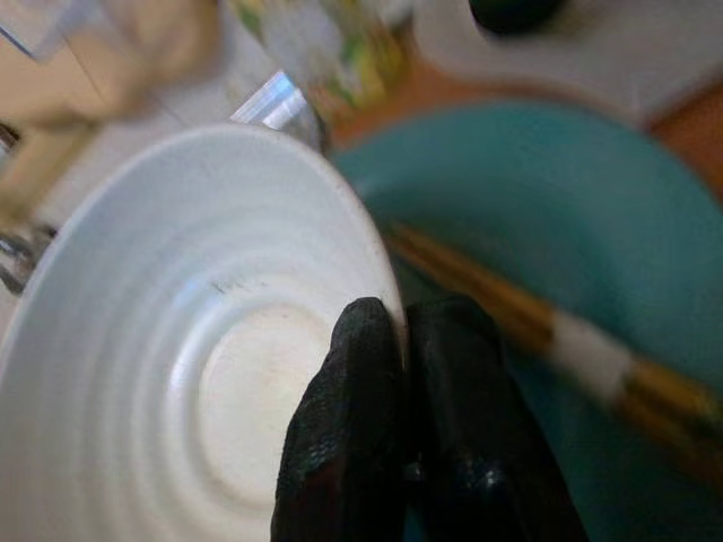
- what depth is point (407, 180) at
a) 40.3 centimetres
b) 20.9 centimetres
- b)
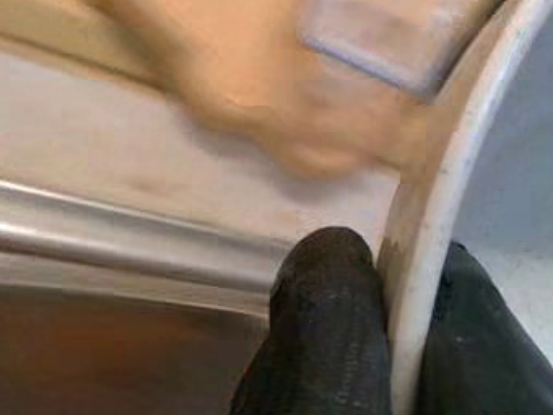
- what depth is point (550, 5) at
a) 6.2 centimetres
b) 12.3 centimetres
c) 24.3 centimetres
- a)
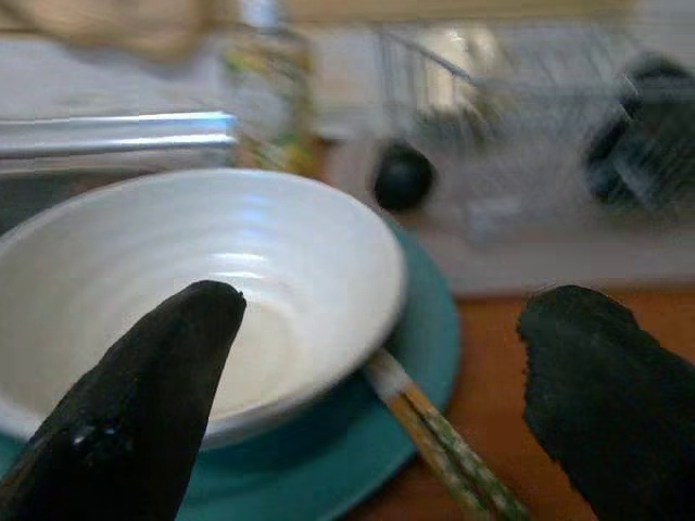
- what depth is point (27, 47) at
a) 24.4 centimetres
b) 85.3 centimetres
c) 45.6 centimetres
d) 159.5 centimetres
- c)
